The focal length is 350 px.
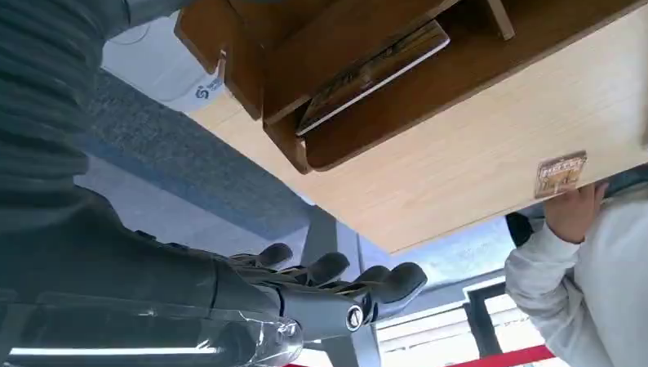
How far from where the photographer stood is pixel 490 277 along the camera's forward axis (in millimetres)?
3232

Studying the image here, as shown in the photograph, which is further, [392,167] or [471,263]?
[471,263]

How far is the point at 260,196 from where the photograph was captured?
5.770 ft

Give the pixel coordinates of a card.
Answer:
(374, 64)

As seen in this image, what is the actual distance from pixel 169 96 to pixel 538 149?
0.396 meters

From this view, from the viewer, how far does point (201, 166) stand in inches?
59.81

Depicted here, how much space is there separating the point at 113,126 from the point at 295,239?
4.015 ft

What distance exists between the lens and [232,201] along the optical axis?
1764mm

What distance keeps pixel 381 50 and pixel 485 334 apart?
12.368ft

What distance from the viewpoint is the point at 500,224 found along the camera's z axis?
239.2 centimetres

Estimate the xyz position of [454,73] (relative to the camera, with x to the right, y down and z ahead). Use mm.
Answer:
(53, -44, 141)

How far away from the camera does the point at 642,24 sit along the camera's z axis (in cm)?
28.6

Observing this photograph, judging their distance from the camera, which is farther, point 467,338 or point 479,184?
point 467,338

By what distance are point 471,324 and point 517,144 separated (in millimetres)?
3495

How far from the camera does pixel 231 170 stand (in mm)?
1563

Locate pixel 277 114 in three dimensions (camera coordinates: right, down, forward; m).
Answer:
(-0.021, -0.030, 0.156)

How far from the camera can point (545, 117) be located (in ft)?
1.201

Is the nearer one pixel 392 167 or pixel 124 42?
pixel 124 42
